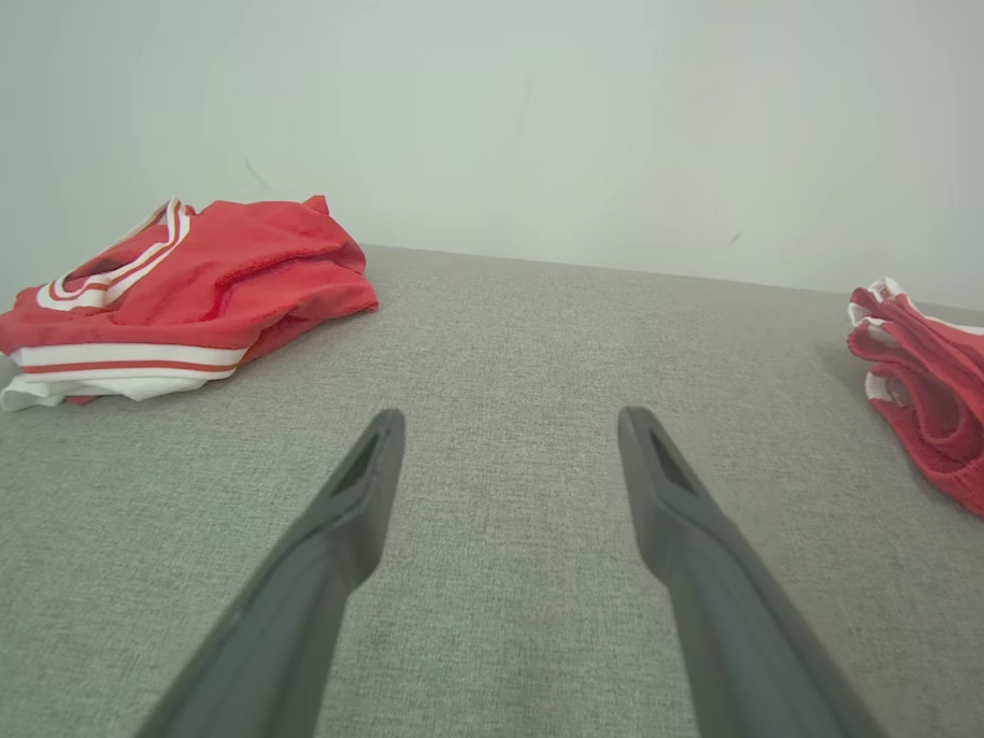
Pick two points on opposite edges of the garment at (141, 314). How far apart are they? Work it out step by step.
Actual size ≈ 20.6 cm
Edge pixels: (22, 370), (336, 224)
Size in the image = sqrt((336 - 22)^2 + (370 - 224)^2) = 346 px
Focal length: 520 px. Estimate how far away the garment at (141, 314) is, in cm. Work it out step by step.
Distance from the camera = focal length * actual size / size in the image = 520 * 20.6 / 346 = 31.0 cm
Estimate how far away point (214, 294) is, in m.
0.296
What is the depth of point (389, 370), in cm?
29.9
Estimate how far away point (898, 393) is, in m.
0.294
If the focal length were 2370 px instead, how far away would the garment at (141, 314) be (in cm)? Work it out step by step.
Distance from the camera = focal length * actual size / size in the image = 2370 * 20.6 / 346 = 141.1 cm
